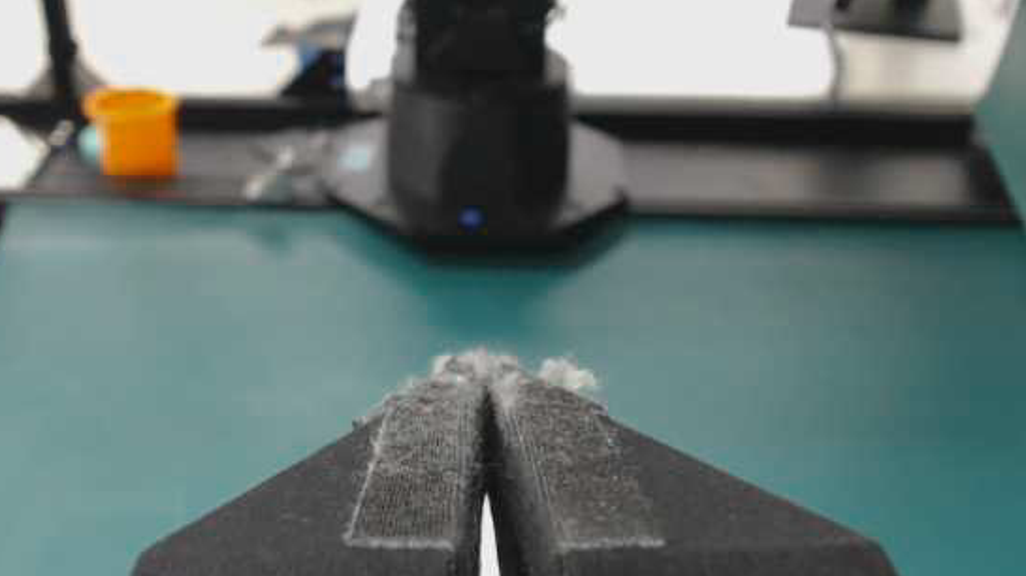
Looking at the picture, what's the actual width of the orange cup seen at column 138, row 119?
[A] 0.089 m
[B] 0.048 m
[B] 0.048 m
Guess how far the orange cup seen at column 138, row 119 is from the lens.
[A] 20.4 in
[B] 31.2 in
[B] 31.2 in
